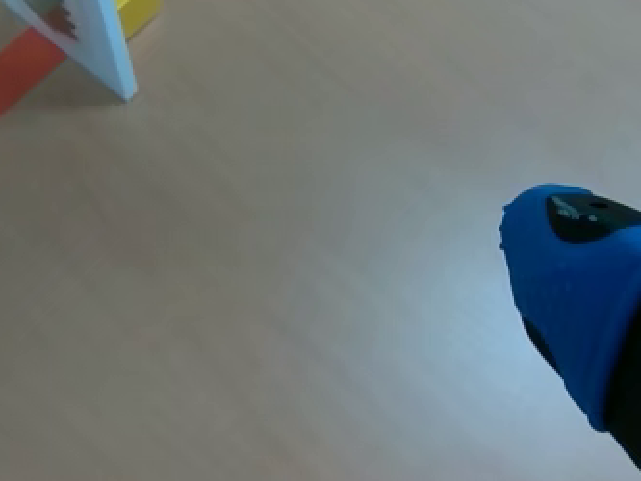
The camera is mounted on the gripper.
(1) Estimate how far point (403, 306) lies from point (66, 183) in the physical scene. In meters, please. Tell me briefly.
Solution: Point (66, 183) and point (403, 306) are 0.124 m apart.
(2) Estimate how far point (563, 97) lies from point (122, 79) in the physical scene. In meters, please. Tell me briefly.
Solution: Point (122, 79) and point (563, 97) are 0.161 m apart.
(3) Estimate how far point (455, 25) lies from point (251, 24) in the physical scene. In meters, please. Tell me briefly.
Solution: Point (251, 24) and point (455, 25) are 0.078 m apart.
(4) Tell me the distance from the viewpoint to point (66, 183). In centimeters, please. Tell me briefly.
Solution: In camera coordinates, point (66, 183) has a depth of 26.0 cm.
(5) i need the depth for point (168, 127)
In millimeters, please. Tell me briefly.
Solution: The distance from the camera to point (168, 127) is 269 mm.
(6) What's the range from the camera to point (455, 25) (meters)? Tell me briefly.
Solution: Point (455, 25) has a depth from the camera of 0.289 m.
